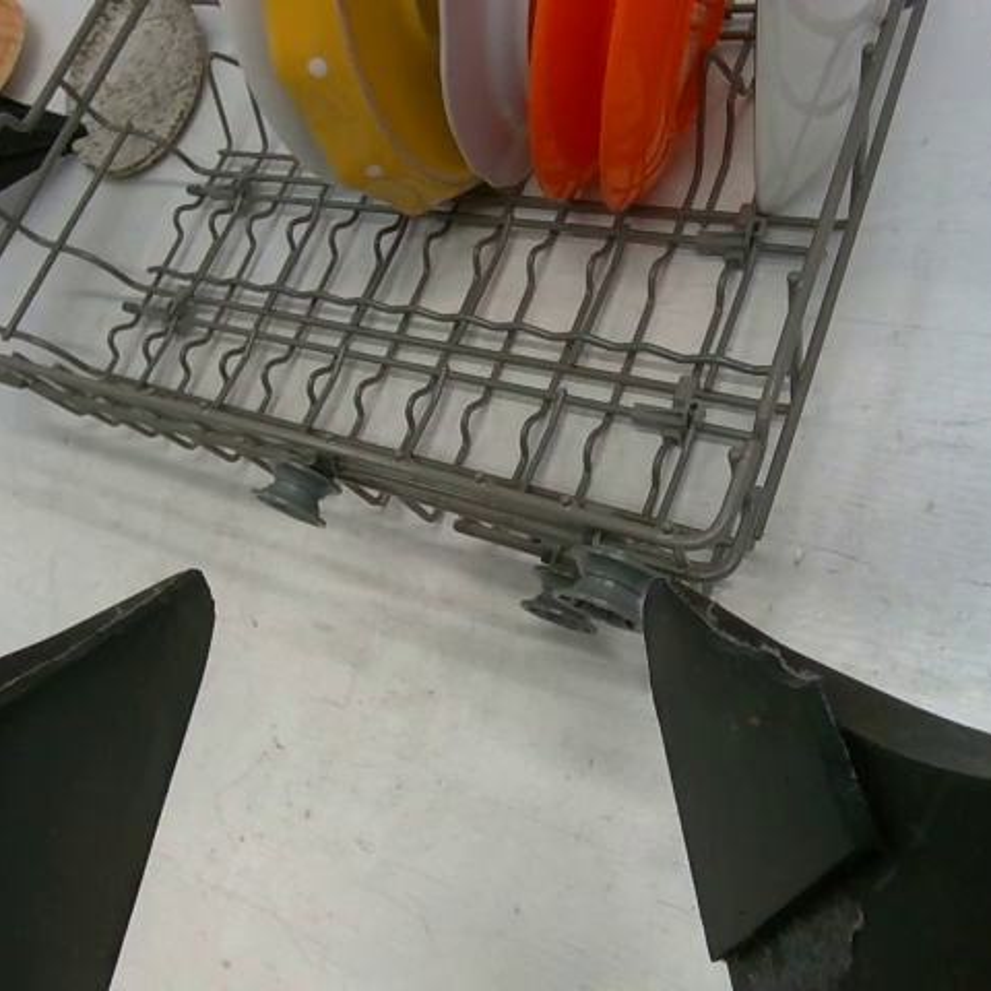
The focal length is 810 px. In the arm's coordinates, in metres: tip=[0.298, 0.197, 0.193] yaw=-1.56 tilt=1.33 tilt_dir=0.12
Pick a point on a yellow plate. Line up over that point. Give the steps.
Yellow plate: at (356, 60)
Going straight down, the gripper lands at: (625, 735)
Offset right in the image ≈ -0.051 m
Offset up in the image ≈ 0.217 m
Image right, in the arm's axes = (cos(yaw), sin(yaw)) = (cos(-1.56), sin(-1.56)) = (0.011, -1.000)
Image up, in the arm's axes = (-sin(yaw), cos(yaw)) = (1.000, 0.011)
Move = offset right × image right + offset up × image up = -0.051 × (0.011, -1.000) + 0.217 × (1.000, 0.011) = (0.216, 0.053) m
Goal = tip + move = (0.298, 0.197) + (0.216, 0.053) = (0.514, 0.250) m
Length of the move = √(0.216² + 0.053²) = 0.222 m
Lined up before the move (within 0.02 m)? 0.222 ≥ 0.02, so no
